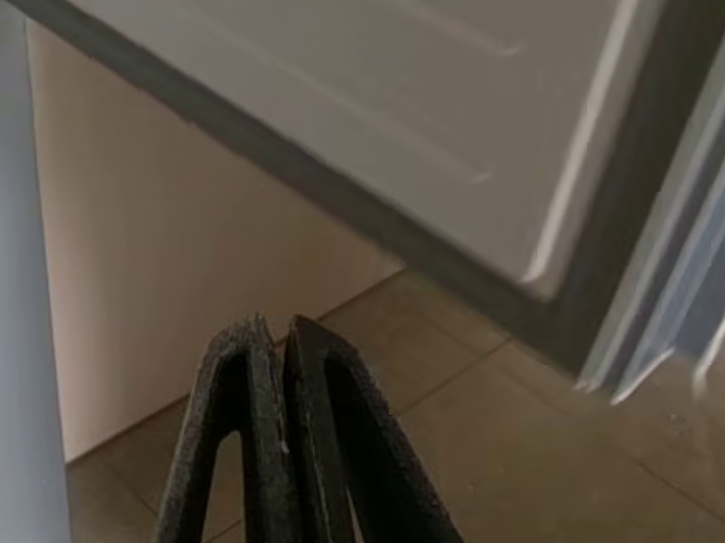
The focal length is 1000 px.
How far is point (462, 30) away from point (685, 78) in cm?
9.9

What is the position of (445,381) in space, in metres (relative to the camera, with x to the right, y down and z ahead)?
(0.118, 0.170, 1.566)

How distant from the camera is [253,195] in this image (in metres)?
1.233

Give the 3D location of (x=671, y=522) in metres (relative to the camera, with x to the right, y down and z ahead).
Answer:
(0.407, 0.341, 1.408)

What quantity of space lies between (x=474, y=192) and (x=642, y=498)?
3.522 ft

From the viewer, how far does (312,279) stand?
1.436 m

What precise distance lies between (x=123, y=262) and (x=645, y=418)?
2.753 feet

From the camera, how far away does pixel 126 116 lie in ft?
3.333

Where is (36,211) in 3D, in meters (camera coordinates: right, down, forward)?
(-0.295, -0.055, 0.882)

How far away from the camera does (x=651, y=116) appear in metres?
0.404

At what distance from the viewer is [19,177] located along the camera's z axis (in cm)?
85.0

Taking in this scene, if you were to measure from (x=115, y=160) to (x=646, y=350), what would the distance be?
2.345ft

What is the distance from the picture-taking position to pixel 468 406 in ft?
5.041

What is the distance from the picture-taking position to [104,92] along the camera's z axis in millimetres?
975

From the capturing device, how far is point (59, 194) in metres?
1.001

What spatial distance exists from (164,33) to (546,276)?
262 millimetres

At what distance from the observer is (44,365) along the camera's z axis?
98.3 cm

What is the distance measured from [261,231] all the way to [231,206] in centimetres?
8.1
